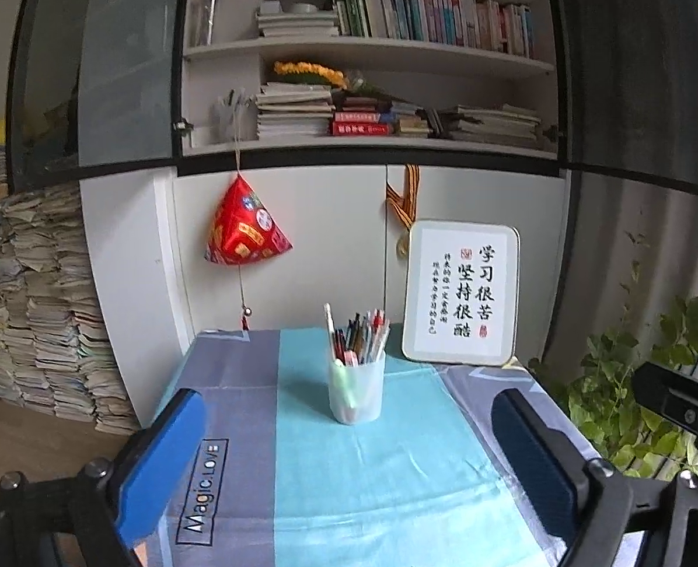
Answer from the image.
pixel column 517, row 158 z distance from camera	0.840 metres.
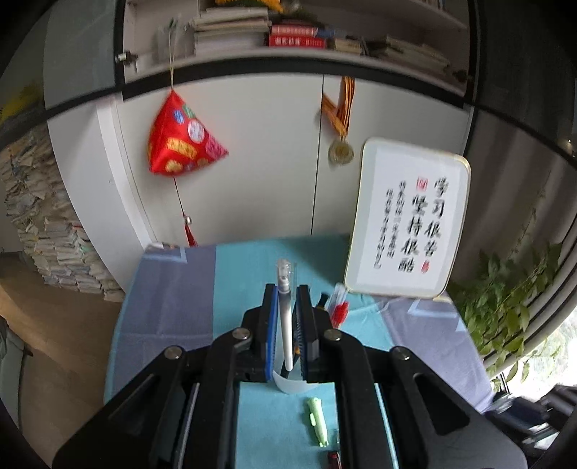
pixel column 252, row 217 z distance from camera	0.638 metres.
